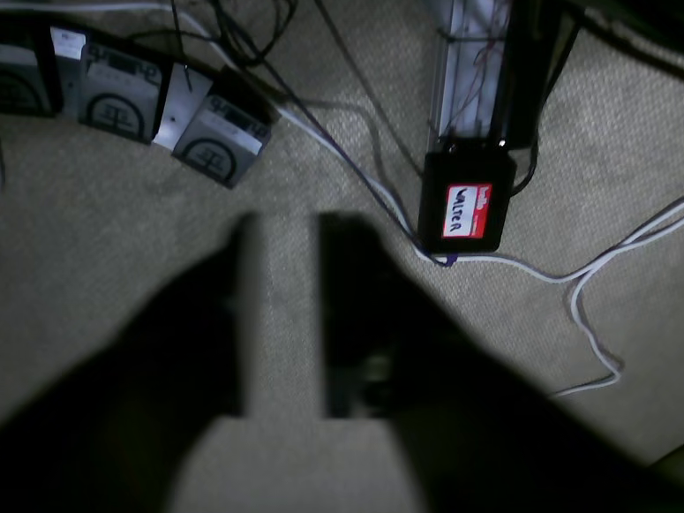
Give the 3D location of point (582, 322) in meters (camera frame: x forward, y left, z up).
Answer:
(0.866, -0.409, -0.113)

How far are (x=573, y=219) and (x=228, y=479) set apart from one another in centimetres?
88.0

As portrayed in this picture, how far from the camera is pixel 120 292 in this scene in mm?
746

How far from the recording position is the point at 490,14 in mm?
479

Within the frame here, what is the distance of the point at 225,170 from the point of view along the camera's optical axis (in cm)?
59.3

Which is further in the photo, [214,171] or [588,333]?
[588,333]

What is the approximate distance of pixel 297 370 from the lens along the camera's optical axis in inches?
34.12

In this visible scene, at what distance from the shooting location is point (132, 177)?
0.628 metres

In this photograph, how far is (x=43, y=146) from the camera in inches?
23.39

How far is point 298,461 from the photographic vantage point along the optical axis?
3.406 feet

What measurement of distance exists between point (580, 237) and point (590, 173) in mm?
109

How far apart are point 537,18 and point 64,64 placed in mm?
510

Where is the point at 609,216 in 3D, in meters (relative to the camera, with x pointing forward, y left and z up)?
(0.738, -0.387, 0.059)

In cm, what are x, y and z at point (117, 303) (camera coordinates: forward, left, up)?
(75.9, 36.9, -7.7)

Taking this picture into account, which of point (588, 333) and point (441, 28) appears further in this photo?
point (588, 333)

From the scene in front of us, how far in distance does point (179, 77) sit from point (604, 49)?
50.3 centimetres

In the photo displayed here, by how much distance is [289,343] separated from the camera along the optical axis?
32.44 inches

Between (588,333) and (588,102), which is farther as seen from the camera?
(588,333)

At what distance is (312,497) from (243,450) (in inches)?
9.26

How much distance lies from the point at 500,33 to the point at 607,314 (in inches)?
22.23

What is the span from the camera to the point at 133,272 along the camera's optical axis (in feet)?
2.374
